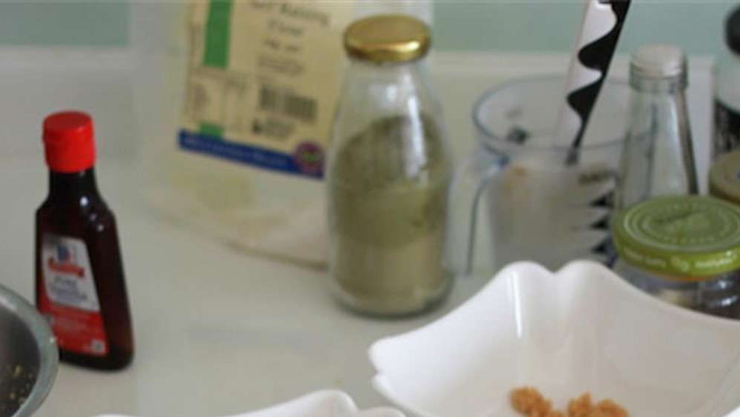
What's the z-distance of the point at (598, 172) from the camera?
104.7 centimeters
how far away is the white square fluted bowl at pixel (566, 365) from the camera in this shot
99.0 centimeters
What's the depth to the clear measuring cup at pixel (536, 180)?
104.5 centimeters
